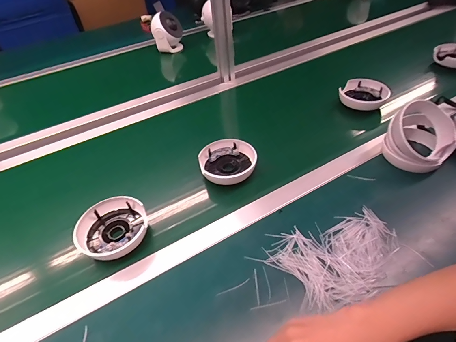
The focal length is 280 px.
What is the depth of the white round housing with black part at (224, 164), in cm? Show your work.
Endpoints: (198, 160), (257, 160)
Physical size ≈ 12.1 cm
Size in the image = 257 - 198 = 59 px
Distance = focal length · physical size / size in the image = 280 · 12.1 / 59 = 57.4 cm
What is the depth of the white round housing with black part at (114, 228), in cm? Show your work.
Endpoints: (74, 227), (148, 227)
Physical size ≈ 12.5 cm
Size in the image = 148 - 74 = 74 px
Distance = focal length · physical size / size in the image = 280 · 12.5 / 74 = 47.3 cm
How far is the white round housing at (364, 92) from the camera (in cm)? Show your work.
Endpoints: (338, 94), (391, 94)
Physical size ≈ 13.4 cm
Size in the image = 391 - 338 = 53 px
Distance = focal length · physical size / size in the image = 280 · 13.4 / 53 = 70.8 cm
